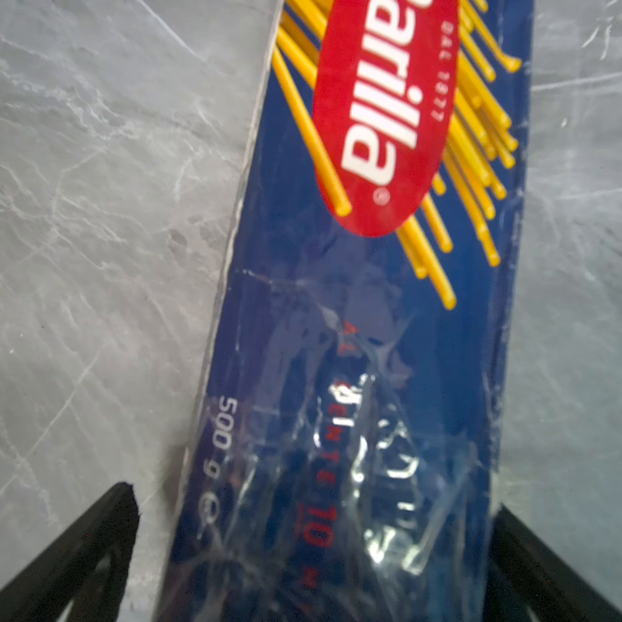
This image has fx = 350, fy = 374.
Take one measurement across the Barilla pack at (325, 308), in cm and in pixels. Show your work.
Physical span ~ 6.5 cm
Opposite edges: (219, 299), (508, 324)
Apparent span = sqrt((508 - 219)**2 + (324 - 299)**2) = 290 px
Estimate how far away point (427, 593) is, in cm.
6.3
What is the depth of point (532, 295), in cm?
11.0
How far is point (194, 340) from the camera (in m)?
0.116
